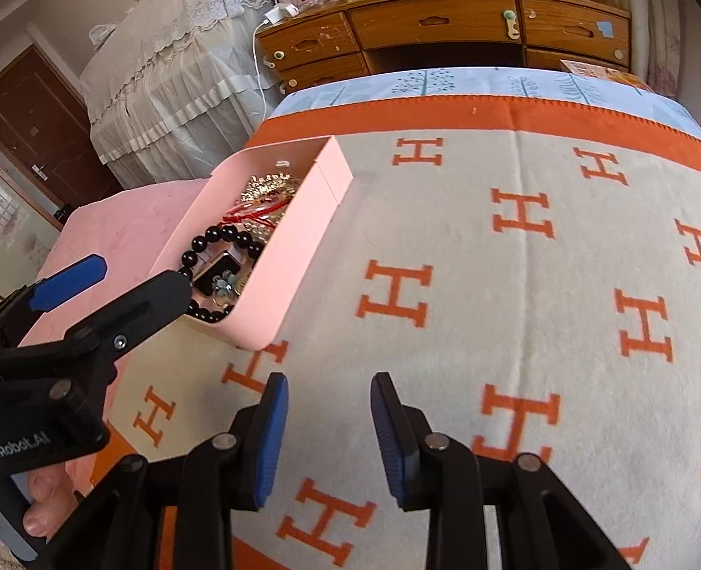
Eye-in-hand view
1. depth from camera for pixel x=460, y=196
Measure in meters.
0.228 meters
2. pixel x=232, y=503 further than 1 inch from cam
Yep
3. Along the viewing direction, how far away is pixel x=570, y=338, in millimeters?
148 millimeters
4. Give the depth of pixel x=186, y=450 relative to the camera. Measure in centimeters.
18.9 centimeters
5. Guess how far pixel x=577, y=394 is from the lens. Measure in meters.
0.132 meters
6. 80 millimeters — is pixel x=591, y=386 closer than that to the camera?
Nope
